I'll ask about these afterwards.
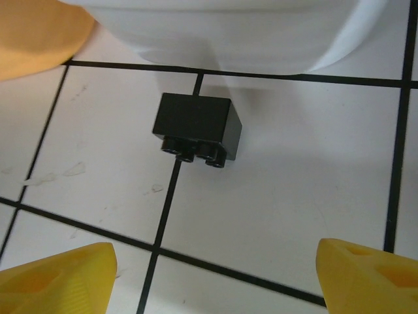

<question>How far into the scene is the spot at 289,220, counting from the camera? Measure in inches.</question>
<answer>about 4.6 inches</answer>
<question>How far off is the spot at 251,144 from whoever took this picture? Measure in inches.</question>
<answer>about 5.1 inches</answer>
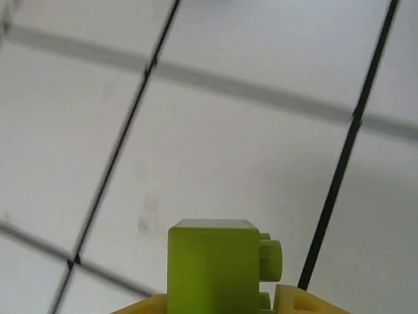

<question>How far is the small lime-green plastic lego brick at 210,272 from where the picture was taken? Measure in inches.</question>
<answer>about 2.5 inches</answer>
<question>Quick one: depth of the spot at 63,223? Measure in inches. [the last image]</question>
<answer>about 6.9 inches</answer>
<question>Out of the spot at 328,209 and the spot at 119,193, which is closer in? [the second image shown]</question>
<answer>the spot at 328,209</answer>
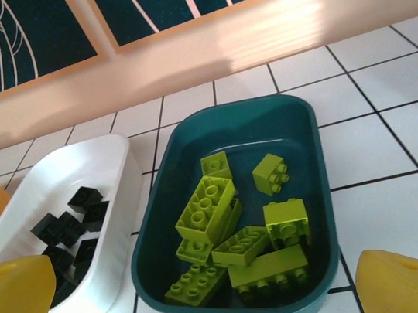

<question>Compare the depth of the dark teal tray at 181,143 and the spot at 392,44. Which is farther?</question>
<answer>the spot at 392,44</answer>
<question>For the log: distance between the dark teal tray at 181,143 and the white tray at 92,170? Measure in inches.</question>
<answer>about 6.1 inches</answer>
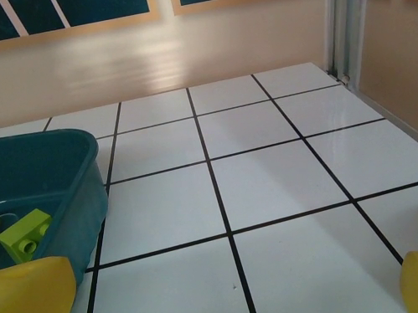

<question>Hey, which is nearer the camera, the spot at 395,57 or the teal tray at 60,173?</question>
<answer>the teal tray at 60,173</answer>
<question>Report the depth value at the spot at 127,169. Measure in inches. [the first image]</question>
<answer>about 5.7 inches</answer>
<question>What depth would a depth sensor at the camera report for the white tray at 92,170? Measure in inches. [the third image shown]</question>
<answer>about 17.2 inches</answer>
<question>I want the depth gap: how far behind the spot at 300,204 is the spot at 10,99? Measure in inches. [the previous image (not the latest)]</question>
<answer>about 13.2 inches</answer>
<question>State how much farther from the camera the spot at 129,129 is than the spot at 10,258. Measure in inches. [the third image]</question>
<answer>about 7.6 inches</answer>
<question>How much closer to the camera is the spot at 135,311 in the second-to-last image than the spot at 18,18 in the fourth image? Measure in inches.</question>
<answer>5.2 inches</answer>
